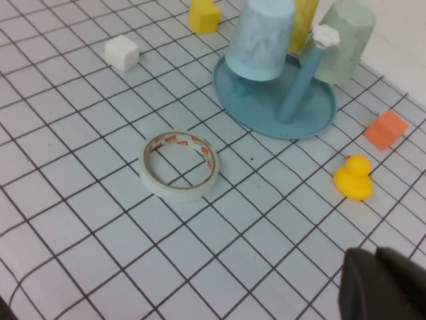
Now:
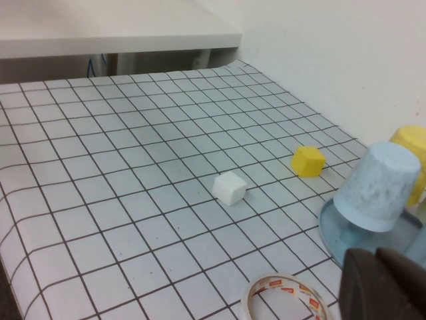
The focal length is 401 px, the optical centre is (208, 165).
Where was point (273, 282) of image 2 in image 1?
[169, 138]
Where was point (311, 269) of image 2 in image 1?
[205, 122]
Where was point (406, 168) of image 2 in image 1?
[278, 15]
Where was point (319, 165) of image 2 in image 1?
[215, 20]
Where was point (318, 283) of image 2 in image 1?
[211, 133]
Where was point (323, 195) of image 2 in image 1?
[219, 51]
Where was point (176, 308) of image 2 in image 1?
[77, 172]
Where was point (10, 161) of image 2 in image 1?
out of view
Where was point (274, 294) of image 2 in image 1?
[171, 148]
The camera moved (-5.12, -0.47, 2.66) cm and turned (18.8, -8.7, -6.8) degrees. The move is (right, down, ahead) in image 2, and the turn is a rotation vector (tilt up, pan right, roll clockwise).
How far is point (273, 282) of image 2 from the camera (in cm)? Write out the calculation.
Same point in image 1: (169, 138)
Lens distortion: small
With the camera's turn undone = (169, 138) rotated by (-18.8, 8.7, 6.8) degrees = (226, 271)
Shift in x = 226 − 273 = -47 px
Pixels from centre = 226 − 208 = 18 px
Depth = (focal length × move right − pixels from centre × move ahead) / shift = (401 × (-5.12) − 18 × 2.66) / (-47) = (-2053.12 − 47.88) / (-47) = -2101 / (-47) = 44.7 cm
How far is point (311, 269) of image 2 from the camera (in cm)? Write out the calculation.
Same point in image 1: (205, 122)
Lens distortion: small
With the camera's turn undone = (205, 122) rotated by (-18.8, 8.7, 6.8) degrees = (265, 259)
Shift in x = 265 − 311 = -46 px
Pixels from centre = 265 − 208 = 57 px
Depth = (focal length × move right − pixels from centre × move ahead) / shift = (401 × (-5.12) − 57 × 2.66) / (-46) = (-2053.12 − 151.62) / (-46) = -2204.74 / (-46) = 47.9 cm
